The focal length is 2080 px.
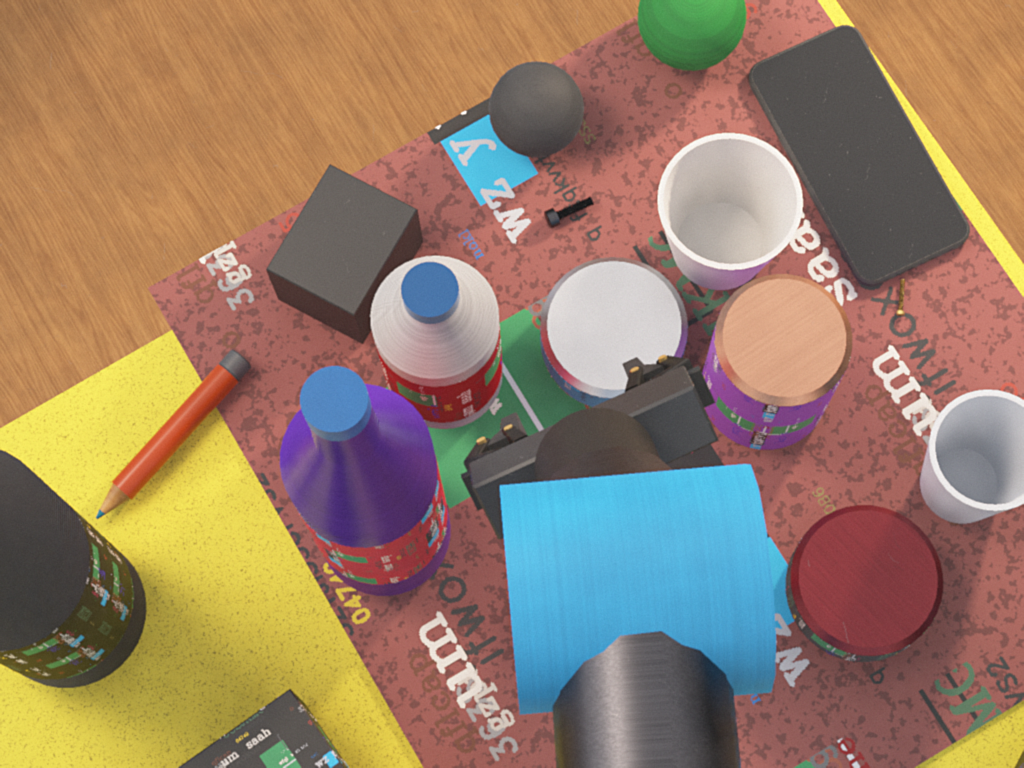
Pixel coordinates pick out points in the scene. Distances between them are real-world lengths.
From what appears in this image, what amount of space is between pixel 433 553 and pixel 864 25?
4.105 ft

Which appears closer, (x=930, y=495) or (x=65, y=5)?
(x=930, y=495)

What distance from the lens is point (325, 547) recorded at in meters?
1.083

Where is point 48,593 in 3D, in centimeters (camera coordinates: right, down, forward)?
(-22.0, 9.9, 98.7)

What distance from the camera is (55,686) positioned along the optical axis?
3.859ft

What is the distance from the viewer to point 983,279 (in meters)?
1.236

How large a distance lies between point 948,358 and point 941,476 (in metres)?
0.127

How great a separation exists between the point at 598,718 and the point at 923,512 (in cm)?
45.6

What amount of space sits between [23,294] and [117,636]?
1.087 meters

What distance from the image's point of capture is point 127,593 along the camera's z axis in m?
1.139

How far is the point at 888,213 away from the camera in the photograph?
1.239 m

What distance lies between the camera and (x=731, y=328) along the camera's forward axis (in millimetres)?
1116

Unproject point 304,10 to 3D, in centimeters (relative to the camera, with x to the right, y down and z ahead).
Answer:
(-22.3, -40.2, 224.0)

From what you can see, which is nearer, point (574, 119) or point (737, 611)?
point (737, 611)

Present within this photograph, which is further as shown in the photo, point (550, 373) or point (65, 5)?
point (65, 5)

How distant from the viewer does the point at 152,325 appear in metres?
2.150

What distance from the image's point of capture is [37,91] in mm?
2220
